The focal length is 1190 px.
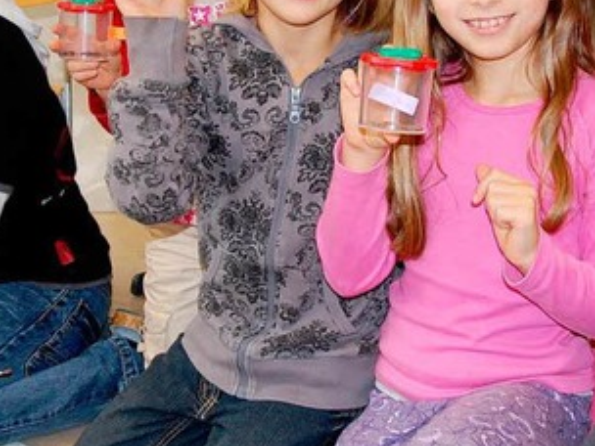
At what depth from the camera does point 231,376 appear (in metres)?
1.96

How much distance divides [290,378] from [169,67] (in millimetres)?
533

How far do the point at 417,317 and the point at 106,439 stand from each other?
1.91 feet

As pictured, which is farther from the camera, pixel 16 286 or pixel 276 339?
pixel 16 286

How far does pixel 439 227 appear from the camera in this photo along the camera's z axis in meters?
1.80

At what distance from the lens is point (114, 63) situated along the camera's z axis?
219cm

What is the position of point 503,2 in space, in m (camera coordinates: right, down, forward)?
(0.30, -0.32, 1.72)

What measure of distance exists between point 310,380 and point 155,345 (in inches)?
25.7

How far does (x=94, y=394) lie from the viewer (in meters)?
2.36

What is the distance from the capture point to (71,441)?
2352 millimetres

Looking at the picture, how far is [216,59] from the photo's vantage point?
75.8 inches

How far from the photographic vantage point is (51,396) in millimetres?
2292

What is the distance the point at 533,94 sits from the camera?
70.4 inches

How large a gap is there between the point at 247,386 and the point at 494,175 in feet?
1.99

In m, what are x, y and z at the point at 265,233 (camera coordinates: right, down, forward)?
(-0.05, 0.02, 1.92)

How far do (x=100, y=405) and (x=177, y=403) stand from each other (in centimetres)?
40

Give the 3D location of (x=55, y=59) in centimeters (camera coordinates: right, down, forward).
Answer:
(-69, -47, 336)

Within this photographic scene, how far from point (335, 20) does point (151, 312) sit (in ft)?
2.77

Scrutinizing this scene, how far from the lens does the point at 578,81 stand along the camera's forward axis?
1.76m

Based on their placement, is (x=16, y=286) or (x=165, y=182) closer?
(x=165, y=182)

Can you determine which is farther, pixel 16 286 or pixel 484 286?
pixel 16 286
